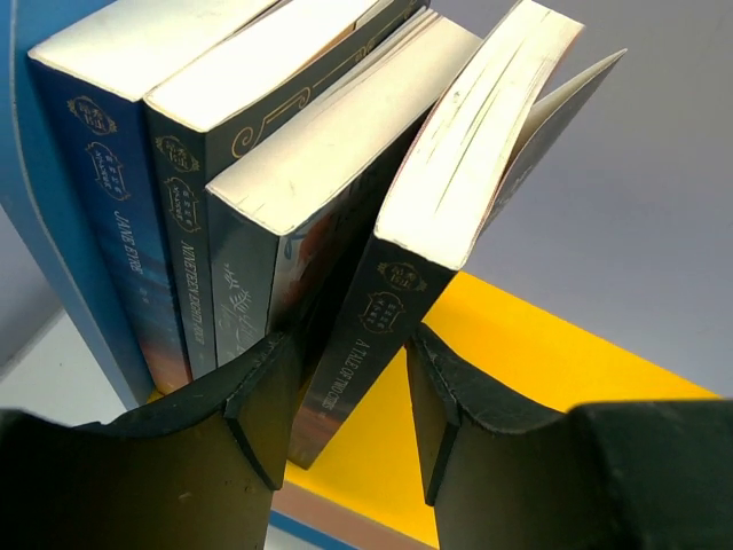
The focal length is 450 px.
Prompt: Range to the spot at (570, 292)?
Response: ~0.573 m

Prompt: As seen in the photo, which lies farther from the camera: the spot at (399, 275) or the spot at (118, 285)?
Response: the spot at (118, 285)

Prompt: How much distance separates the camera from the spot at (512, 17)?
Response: ~0.133 m

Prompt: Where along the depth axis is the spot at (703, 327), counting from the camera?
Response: ~0.543 m

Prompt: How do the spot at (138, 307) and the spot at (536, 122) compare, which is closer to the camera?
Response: the spot at (536, 122)

